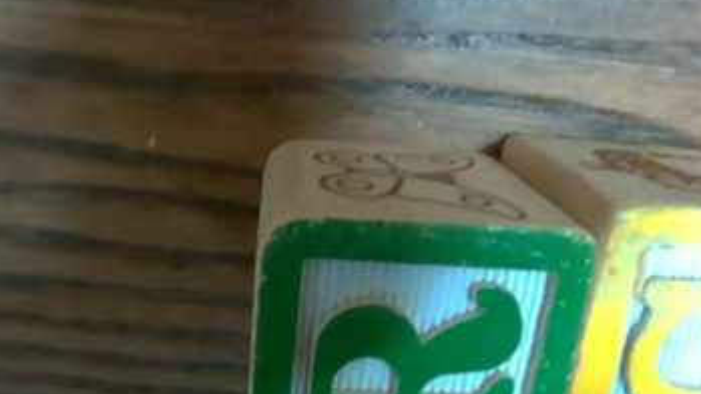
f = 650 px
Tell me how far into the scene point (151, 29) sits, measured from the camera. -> 78 mm
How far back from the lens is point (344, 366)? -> 59 mm
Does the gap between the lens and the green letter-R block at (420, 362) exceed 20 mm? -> Yep
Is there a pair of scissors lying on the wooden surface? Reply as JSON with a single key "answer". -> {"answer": "no"}
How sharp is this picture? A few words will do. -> Somewhat blurry and soft
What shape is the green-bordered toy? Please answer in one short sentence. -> It is a cube with rounded edges.
